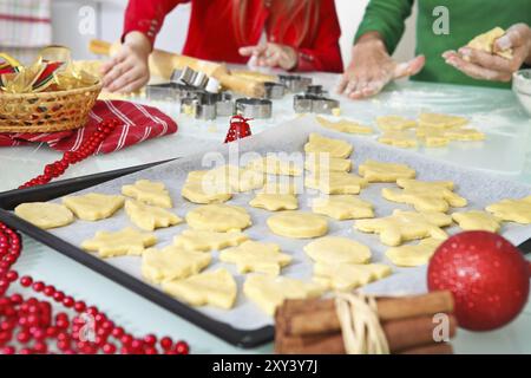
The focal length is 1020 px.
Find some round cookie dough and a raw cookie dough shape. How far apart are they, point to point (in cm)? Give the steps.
Round cookie dough: pixel (218, 217), depth ≈ 106.3 cm
Raw cookie dough shape: pixel (406, 226), depth ≈ 106.5 cm
Difference across the image ≈ 19.6 cm
Depth difference = 106.5 − 106.3 = 0.2 cm
Total distance = √(difference across the image² + depth difference²) = √(19.6² + 0.2²) = 19.6 cm
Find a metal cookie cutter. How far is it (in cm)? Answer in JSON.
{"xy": [314, 104], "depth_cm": 148.5}
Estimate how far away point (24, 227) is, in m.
1.01
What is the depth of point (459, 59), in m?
1.50
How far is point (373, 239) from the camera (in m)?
1.06
